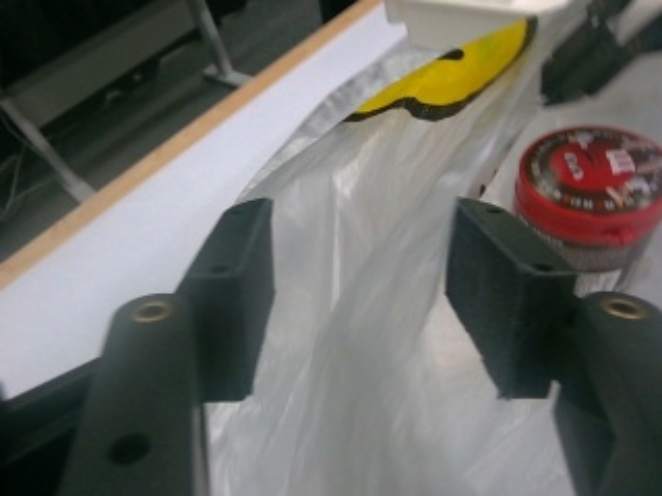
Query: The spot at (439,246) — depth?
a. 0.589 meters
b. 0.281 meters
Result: b
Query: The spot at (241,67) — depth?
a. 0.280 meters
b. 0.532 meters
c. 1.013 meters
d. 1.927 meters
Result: d
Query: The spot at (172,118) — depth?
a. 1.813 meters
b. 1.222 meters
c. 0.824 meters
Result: a
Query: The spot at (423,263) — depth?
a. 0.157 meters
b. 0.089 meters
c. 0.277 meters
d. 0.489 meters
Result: c
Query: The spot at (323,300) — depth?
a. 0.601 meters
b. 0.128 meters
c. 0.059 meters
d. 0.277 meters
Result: d
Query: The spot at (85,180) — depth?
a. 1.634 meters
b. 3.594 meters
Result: a
